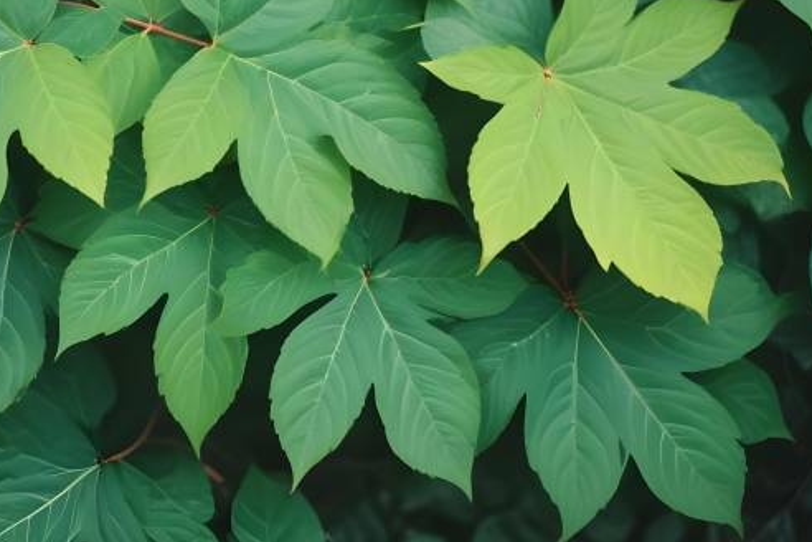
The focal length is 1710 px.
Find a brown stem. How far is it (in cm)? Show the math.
Location: (146, 25)
Edges: (60, 0), (210, 45)
Apparent size = √((210 - 60)² + (45 - 0)²) = 157 px
Physical size ≈ 6.2 cm
Distance = focal length · physical size / apparent size = 1710 · 6.2 / 157 = 67.5 cm
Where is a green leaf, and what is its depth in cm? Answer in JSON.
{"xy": [601, 128], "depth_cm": 65.0}
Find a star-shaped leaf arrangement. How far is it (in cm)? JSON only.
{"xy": [281, 75], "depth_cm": 64.8}
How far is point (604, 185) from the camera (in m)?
0.640
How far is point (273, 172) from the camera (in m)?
0.638
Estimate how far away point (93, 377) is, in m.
0.752
